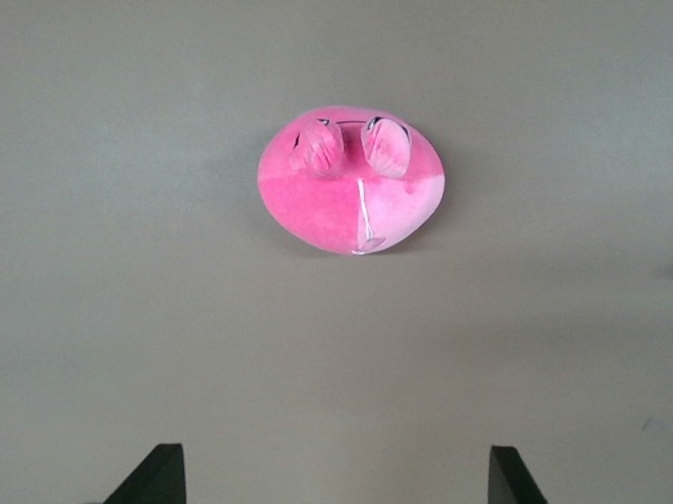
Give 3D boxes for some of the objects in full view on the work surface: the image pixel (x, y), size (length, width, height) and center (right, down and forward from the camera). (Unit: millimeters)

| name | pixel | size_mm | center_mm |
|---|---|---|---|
| pink plush toy | [343, 180] | [176, 134, 167] | [14, -68, 530] |

